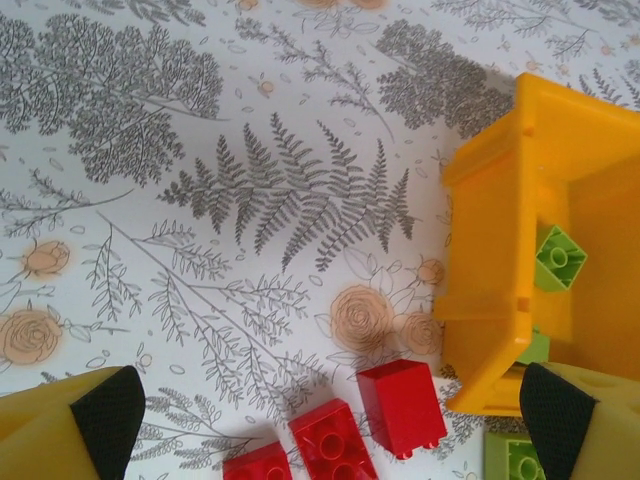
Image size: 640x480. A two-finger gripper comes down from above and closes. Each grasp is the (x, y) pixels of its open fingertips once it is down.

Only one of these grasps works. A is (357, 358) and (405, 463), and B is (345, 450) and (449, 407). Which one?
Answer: A

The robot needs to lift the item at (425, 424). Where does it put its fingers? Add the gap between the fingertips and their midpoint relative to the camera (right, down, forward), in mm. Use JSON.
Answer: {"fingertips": [[369, 333], [415, 479]], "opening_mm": 84, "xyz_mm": [39, 94, 222]}

